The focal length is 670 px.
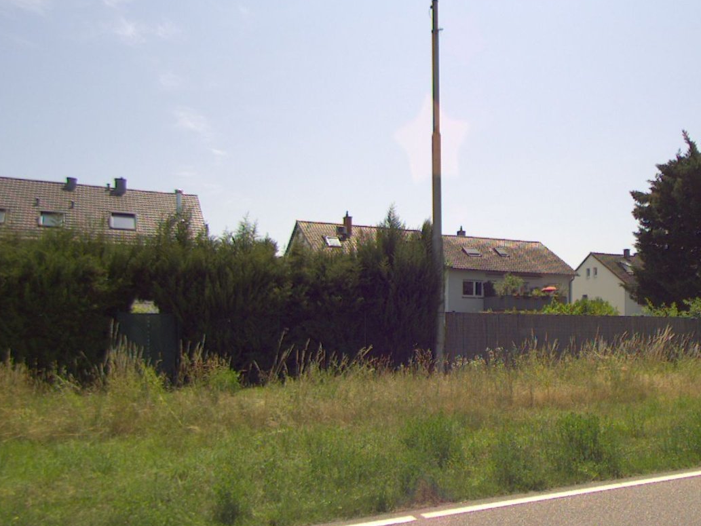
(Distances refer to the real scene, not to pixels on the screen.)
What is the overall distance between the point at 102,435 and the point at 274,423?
1.94 meters

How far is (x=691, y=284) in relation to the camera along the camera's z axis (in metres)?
26.4

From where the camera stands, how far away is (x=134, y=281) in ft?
53.8

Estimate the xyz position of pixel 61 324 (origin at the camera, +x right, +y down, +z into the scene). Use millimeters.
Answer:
(-6066, 1300, 15330)

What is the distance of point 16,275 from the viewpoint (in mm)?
15277

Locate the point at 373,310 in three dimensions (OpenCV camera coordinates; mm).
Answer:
(639, 1206, 17715)

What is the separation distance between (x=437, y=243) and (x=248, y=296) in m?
5.35

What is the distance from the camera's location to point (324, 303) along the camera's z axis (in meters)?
17.3

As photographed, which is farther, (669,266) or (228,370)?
(669,266)

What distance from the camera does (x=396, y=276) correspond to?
17.8 metres

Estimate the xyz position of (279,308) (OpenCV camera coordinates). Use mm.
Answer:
(-1691, 1098, 16924)

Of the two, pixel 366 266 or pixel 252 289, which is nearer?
pixel 252 289

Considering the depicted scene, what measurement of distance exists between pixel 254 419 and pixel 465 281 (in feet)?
162

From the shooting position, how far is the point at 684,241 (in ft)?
89.4

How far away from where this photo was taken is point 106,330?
15.8 metres

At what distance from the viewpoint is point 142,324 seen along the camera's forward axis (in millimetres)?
15904

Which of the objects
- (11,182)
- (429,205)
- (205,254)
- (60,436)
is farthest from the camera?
(11,182)

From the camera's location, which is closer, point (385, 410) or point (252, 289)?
point (385, 410)

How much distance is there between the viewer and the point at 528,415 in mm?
9361

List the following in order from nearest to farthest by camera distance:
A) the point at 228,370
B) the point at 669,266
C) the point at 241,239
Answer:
the point at 228,370 → the point at 241,239 → the point at 669,266

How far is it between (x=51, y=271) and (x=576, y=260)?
56.3m

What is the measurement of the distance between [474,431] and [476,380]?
8.70ft

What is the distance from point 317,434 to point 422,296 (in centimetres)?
1024
